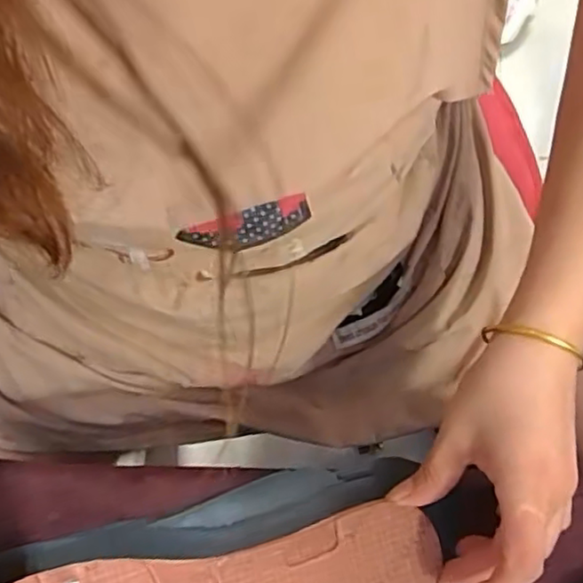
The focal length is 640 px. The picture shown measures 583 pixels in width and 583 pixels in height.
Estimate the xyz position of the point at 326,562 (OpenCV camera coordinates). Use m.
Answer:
(0.019, 0.143, 0.317)

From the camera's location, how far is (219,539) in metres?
0.338

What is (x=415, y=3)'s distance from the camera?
0.205 metres

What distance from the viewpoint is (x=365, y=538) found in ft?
1.044

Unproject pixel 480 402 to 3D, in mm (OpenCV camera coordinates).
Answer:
(94, 55, 297)

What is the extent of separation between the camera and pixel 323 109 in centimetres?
22.3

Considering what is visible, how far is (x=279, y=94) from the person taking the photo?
22.2cm

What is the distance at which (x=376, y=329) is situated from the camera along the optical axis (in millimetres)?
455

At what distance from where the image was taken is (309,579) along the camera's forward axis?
31.4 centimetres

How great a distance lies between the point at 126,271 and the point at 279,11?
0.205 meters

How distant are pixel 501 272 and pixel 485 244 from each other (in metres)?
0.023

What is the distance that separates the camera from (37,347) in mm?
482

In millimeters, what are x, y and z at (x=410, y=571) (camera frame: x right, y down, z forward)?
(63, 148, 310)

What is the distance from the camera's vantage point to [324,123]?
8.88 inches
